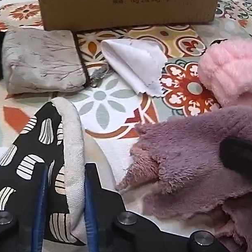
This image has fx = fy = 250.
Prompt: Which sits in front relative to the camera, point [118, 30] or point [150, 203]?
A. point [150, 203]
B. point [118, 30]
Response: A

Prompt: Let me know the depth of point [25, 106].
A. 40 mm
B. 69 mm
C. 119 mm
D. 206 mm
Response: D

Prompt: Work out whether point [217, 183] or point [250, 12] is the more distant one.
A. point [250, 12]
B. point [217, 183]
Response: A

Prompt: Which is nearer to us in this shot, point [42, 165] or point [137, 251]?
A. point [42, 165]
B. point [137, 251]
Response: B

